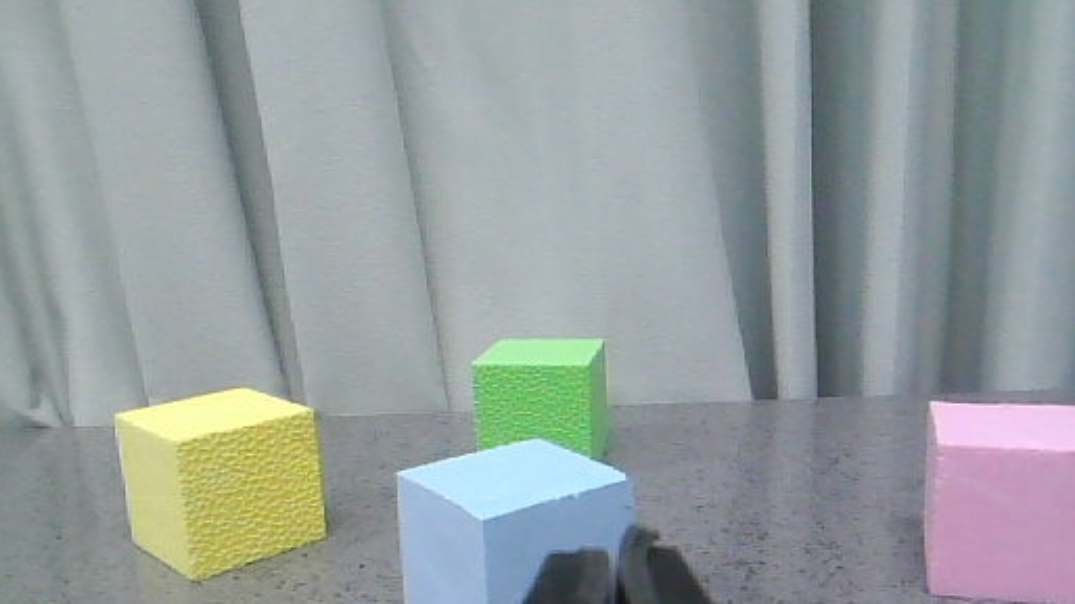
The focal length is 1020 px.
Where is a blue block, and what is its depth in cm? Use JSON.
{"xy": [511, 550], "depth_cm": 31.9}
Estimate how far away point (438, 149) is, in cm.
63.3
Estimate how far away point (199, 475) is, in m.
0.41
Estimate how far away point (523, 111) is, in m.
0.63
